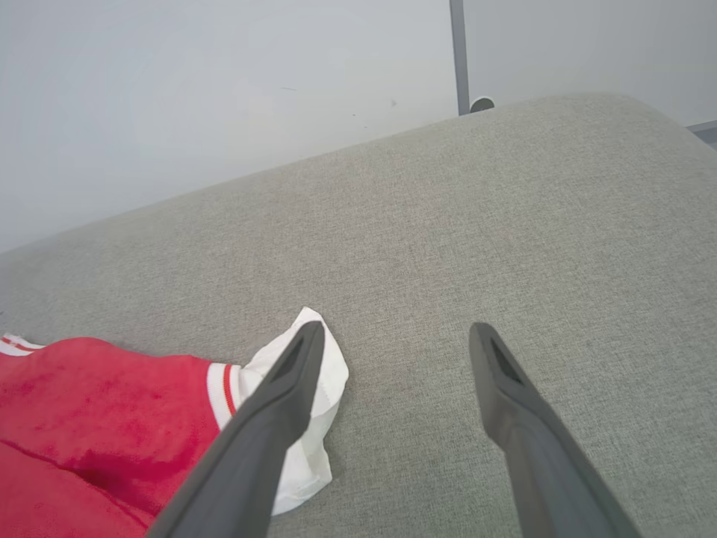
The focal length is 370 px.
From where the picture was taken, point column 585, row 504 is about 59 mm away.
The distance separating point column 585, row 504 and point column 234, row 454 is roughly 62 mm.
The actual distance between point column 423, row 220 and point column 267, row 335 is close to 149 mm.
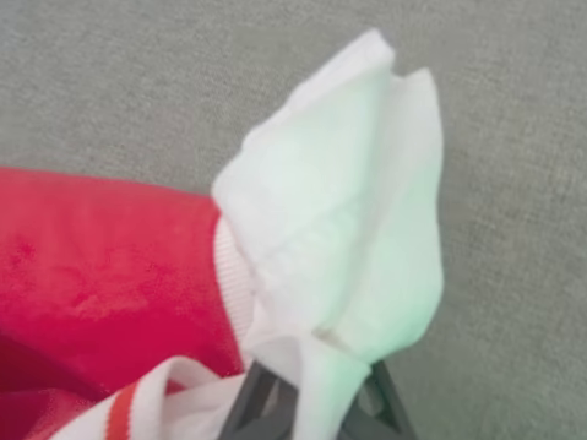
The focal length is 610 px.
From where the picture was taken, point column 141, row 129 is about 215 mm away.
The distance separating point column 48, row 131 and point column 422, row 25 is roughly 140 mm.
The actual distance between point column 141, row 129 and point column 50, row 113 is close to 38 mm.
